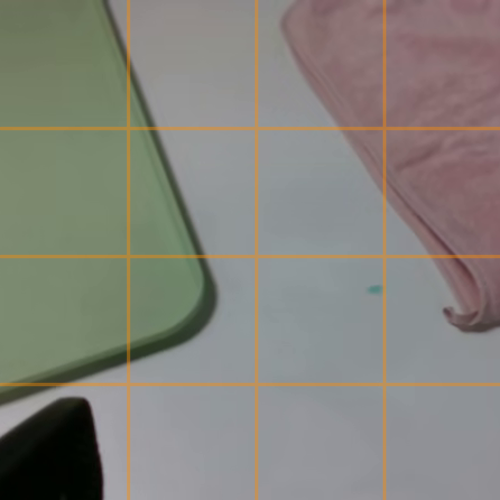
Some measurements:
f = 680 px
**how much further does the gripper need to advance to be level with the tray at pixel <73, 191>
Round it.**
32 cm

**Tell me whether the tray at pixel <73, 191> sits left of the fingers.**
yes

